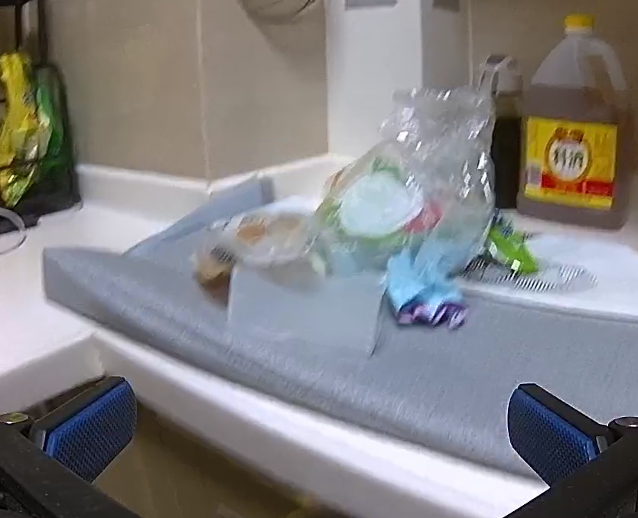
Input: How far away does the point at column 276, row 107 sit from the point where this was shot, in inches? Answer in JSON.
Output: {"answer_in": 27.4}
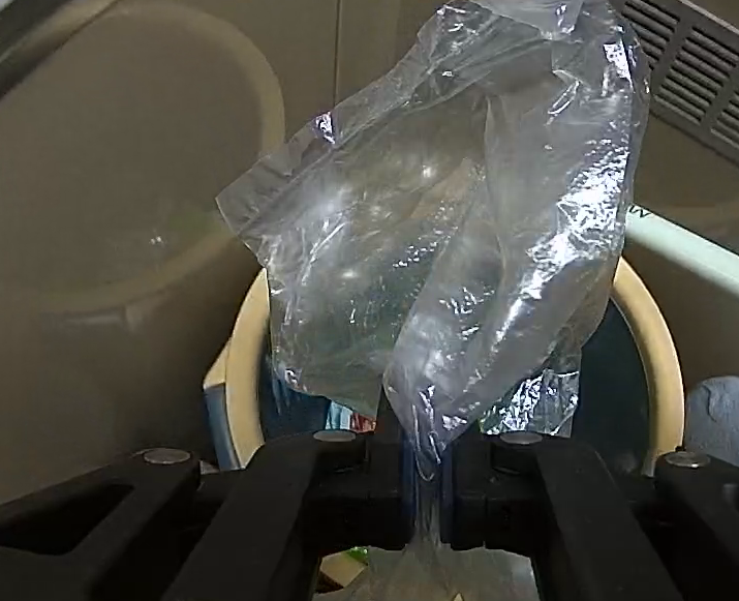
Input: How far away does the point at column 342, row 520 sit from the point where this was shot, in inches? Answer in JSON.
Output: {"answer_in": 4.0}
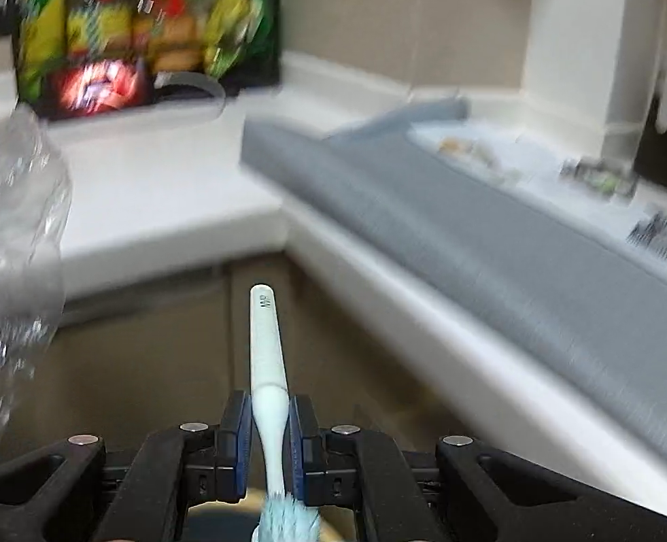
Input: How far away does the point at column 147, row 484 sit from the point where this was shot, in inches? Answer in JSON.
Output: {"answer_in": 2.7}
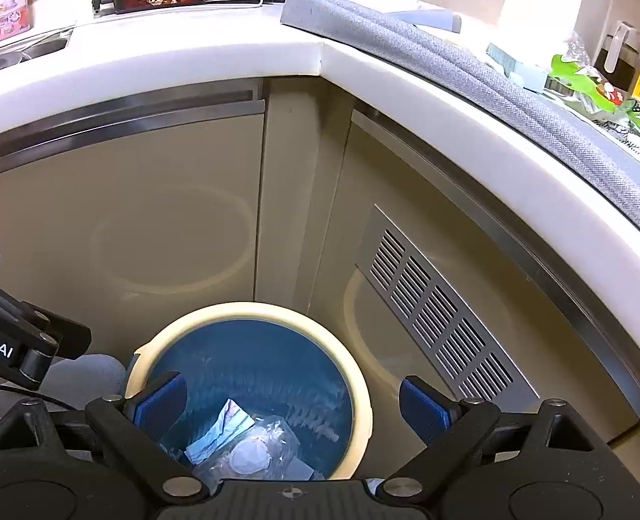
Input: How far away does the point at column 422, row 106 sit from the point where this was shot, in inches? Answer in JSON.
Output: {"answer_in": 9.5}
